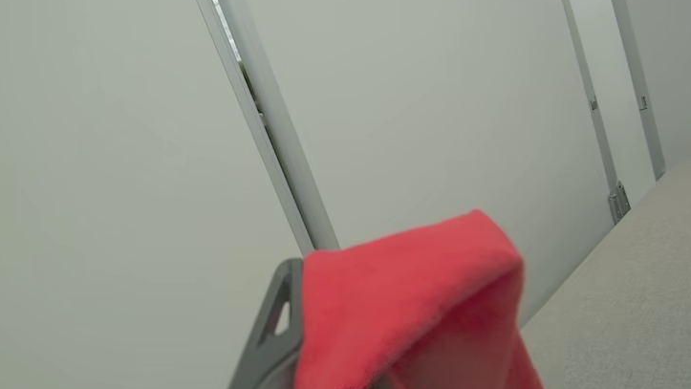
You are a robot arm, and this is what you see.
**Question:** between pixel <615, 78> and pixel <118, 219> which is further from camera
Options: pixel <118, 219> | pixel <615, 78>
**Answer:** pixel <615, 78>

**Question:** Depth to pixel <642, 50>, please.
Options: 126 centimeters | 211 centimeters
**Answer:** 126 centimeters

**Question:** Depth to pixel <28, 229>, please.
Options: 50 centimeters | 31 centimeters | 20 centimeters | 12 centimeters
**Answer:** 50 centimeters

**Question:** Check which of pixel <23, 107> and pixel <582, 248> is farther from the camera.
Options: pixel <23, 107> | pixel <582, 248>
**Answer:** pixel <582, 248>

